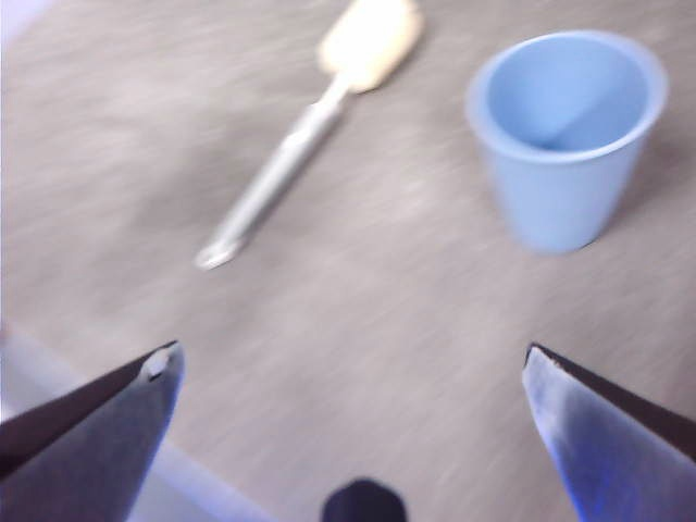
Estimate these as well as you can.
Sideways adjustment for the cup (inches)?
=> 4.5 to the right
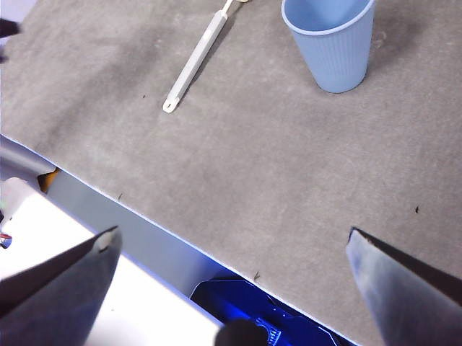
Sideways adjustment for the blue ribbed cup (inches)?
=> 3.4 to the right
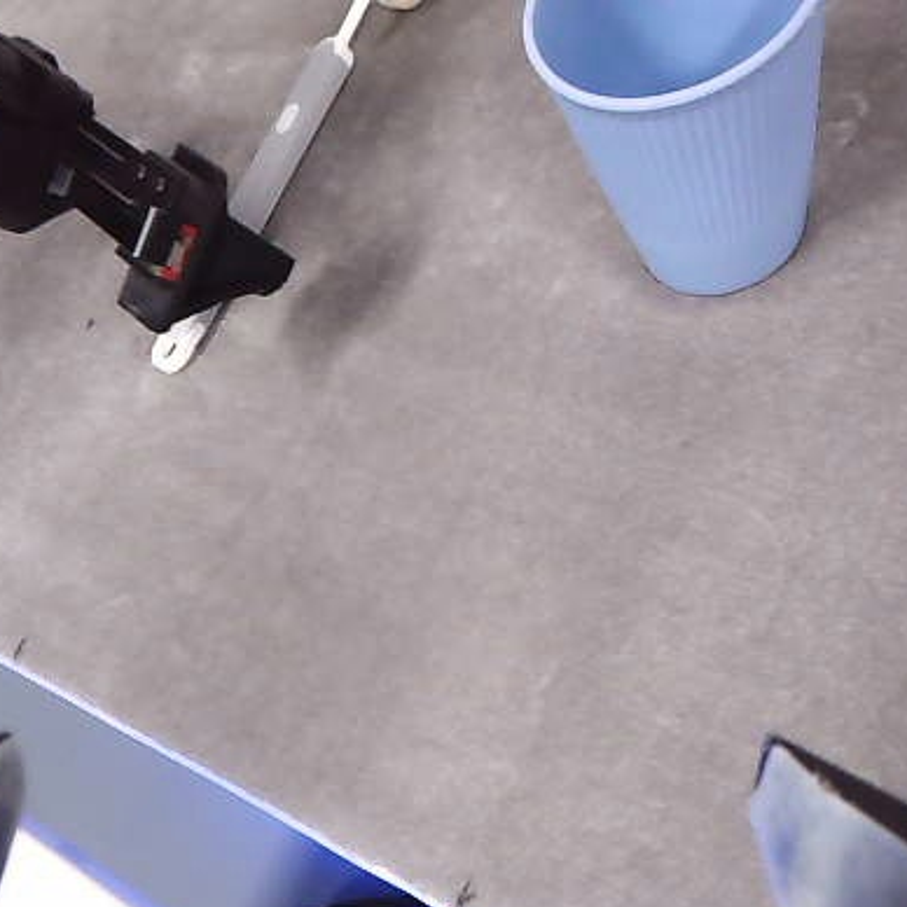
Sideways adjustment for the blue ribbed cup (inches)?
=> 2.9 to the right
